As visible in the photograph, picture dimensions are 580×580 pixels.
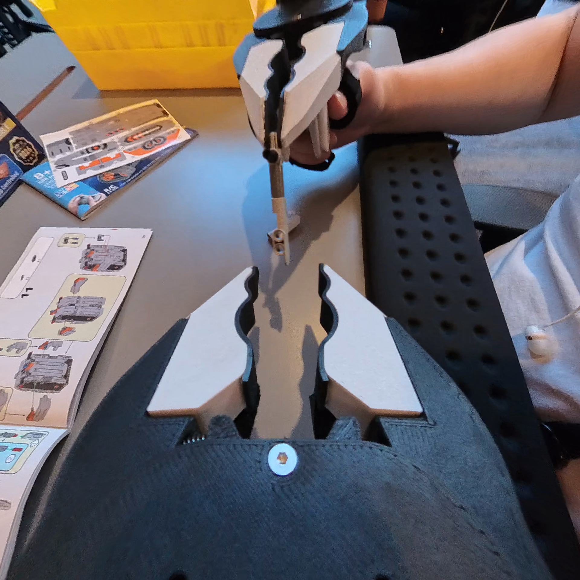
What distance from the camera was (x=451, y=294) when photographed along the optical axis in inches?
7.43

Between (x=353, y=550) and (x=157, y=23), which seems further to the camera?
(x=157, y=23)

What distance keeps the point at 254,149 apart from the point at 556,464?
398mm

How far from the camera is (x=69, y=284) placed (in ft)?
0.750

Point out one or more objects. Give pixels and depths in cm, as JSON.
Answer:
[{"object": "open instruction booklet", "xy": [62, 314], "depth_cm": 21.2}, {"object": "slender grey rod assembly", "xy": [278, 201], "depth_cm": 13.2}, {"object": "sticker sheet", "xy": [113, 141], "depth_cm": 32.9}, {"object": "grey table", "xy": [204, 219], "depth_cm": 26.2}, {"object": "yellow bin", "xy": [150, 47], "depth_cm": 34.3}]

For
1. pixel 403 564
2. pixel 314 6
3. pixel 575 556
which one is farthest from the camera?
pixel 314 6

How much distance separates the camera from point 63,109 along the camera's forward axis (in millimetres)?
377

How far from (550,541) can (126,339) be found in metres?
0.296

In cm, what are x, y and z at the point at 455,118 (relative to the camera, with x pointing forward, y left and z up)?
(25.9, -17.6, 18.2)

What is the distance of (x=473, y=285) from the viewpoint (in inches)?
7.57

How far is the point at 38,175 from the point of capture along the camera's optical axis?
297mm

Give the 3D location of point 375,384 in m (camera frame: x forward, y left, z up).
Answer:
(0.069, -0.024, -0.027)

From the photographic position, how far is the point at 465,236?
0.701 ft

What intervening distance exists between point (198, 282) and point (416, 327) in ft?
0.616

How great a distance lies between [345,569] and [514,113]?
0.402 meters

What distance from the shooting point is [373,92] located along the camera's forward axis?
21.7 centimetres

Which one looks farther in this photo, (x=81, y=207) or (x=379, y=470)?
(x=81, y=207)

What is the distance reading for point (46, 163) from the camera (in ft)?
1.010
